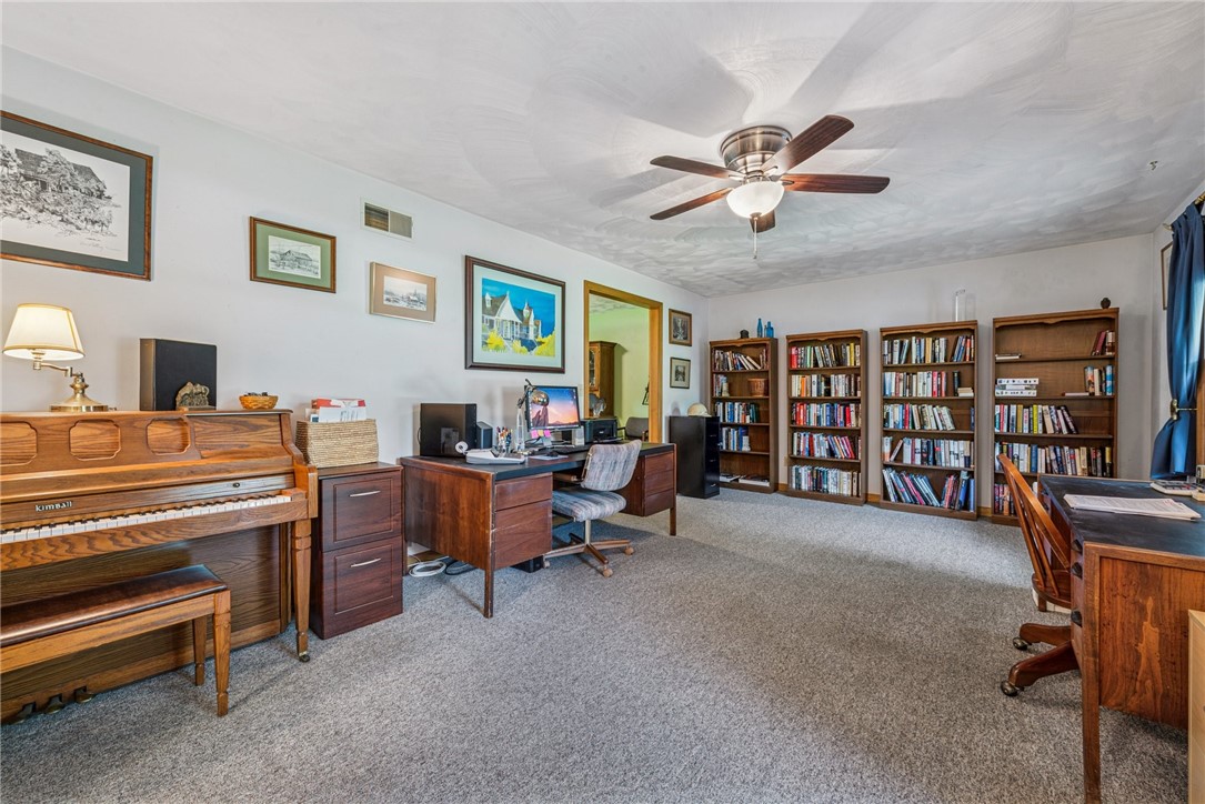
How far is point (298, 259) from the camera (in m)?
2.46
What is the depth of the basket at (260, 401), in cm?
223.5
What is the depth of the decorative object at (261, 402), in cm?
223.5
